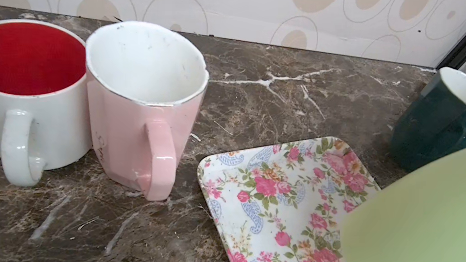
In the real world, how wide is the pink mug located at [145, 65] (centimetres)? A rough figure will do.

Approx. 7 centimetres

Which is nearest the camera out of the pink mug located at [145, 65] and the dark green mug located at [456, 109]?

The pink mug

Which is at a greater distance from the camera, the red-lined mug located at [19, 60] or the flowered tray?

The flowered tray

